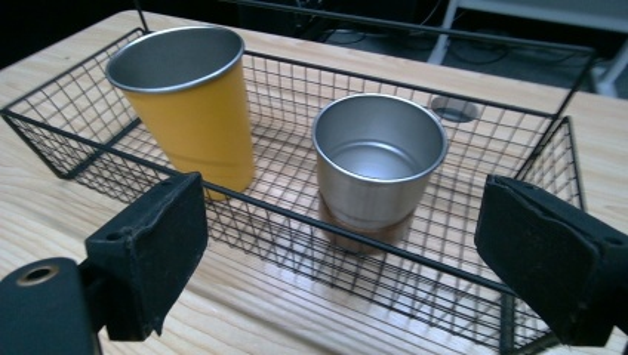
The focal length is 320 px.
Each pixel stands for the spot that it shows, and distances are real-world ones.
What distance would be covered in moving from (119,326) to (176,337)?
157mm

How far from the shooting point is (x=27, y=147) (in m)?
0.316

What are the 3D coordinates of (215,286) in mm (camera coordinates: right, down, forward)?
(-66, 74, 219)

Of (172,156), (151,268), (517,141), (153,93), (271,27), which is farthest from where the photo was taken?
(271,27)

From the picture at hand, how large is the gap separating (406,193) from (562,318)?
111 mm

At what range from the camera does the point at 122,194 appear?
10.78 inches

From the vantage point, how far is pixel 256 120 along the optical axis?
0.337 m

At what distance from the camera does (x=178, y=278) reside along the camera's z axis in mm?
76

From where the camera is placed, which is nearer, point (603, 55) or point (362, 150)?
point (362, 150)

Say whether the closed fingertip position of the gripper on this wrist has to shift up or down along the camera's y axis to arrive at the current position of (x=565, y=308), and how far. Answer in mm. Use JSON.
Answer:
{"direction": "down", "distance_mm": 18}

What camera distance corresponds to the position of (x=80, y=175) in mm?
287

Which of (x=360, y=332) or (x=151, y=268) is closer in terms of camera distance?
(x=151, y=268)

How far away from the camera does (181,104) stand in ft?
0.602

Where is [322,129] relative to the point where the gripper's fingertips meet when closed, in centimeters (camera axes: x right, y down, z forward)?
(-0.3, -4.0, 9.7)

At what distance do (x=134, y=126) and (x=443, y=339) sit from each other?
336 mm

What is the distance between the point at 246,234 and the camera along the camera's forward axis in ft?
0.803

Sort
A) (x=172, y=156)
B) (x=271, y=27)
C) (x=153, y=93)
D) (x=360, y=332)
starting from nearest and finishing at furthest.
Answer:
(x=153, y=93) < (x=360, y=332) < (x=172, y=156) < (x=271, y=27)

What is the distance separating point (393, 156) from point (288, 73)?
21.8cm

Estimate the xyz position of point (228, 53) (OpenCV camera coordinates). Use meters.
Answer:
(-0.061, -0.091, 0.234)

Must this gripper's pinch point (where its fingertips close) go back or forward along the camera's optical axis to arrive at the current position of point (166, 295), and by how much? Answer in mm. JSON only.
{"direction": "back", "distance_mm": 42}

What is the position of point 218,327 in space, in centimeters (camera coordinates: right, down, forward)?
(-5.9, 9.4, 20.1)

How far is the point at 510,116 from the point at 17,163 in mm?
490

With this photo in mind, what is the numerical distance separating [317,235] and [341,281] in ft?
0.131

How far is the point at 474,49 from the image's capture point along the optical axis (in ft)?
5.493

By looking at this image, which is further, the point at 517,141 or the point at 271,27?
the point at 271,27

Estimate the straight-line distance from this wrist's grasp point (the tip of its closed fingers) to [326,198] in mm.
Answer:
91

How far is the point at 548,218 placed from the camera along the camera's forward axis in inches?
2.67
